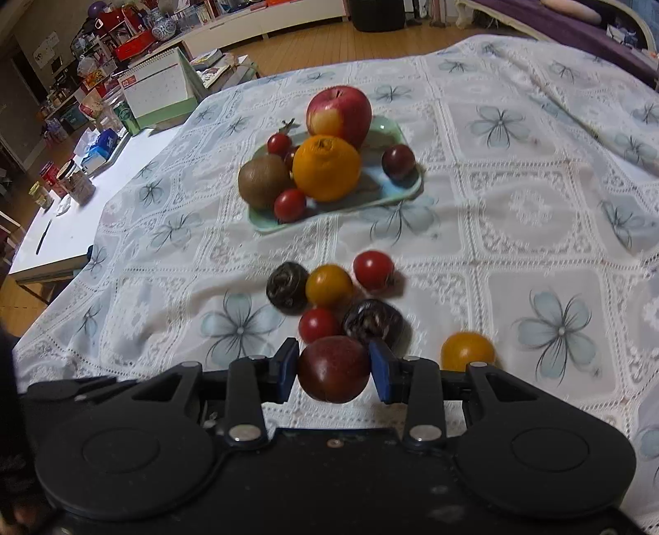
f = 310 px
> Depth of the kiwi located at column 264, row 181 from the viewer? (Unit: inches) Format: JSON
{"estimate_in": 11.9}
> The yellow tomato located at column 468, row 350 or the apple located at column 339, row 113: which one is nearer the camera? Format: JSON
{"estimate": "yellow tomato"}
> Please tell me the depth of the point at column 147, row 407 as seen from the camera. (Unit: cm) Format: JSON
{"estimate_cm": 5.7}
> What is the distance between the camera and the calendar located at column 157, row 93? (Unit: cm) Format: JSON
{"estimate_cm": 67.5}
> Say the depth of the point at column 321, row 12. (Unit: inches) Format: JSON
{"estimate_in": 73.6}
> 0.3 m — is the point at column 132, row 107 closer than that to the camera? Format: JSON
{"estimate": false}
